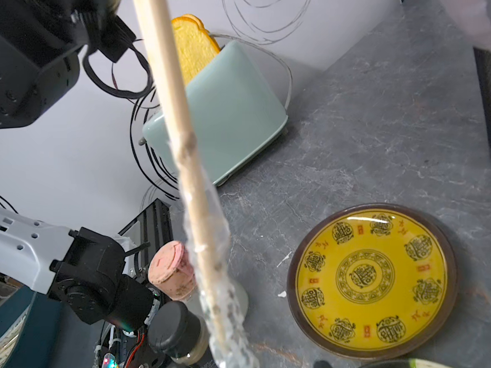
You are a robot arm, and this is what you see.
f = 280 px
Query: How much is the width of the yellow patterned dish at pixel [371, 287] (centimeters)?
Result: 14.7 cm
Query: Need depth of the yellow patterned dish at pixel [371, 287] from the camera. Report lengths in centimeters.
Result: 26.1 cm
